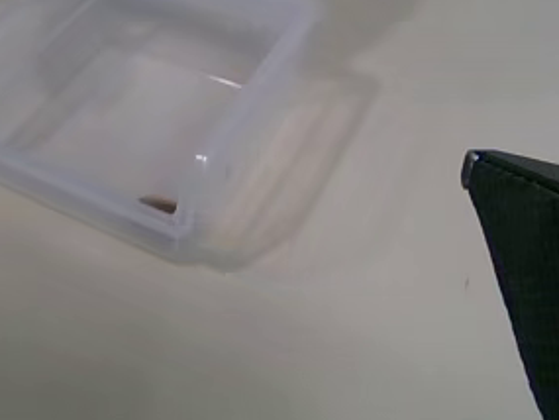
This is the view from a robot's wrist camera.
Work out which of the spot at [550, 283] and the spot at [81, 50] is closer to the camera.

Should be the spot at [550, 283].

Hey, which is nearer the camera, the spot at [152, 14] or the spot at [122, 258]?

The spot at [122, 258] is closest.

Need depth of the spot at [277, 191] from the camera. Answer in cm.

Roughly 26.9 cm from the viewpoint.

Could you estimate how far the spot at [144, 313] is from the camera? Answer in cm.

Roughly 23.0 cm from the viewpoint.

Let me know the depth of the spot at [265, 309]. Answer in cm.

About 23.5 cm.

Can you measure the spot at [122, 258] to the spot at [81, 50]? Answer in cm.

Estimated: 10.9 cm.

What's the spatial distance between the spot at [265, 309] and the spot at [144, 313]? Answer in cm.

Straight line: 3.6 cm.

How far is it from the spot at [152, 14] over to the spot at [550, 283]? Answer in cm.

approx 26.9 cm

